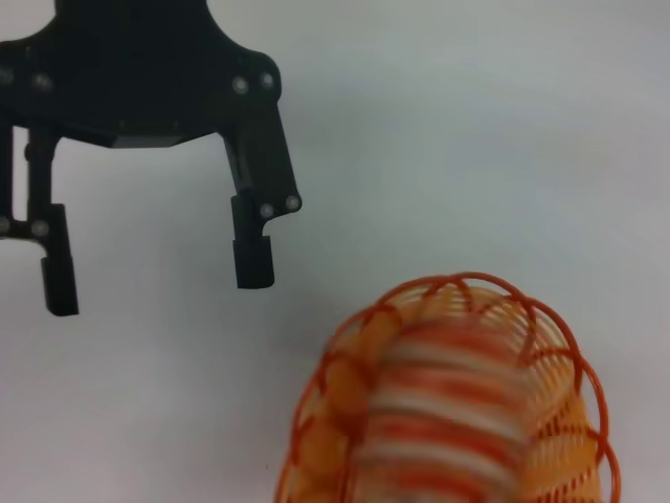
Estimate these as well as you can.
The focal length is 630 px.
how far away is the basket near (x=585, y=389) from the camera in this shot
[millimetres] Depth: 319 mm.
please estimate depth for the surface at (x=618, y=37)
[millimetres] Its depth is about 456 mm.
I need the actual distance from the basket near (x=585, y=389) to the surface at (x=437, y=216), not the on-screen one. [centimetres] I get 11.9 cm.
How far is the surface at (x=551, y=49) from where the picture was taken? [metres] I'd estimate 0.440 m.
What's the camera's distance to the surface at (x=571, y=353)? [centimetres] Depth: 32.3 cm.
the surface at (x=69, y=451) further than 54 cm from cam No.
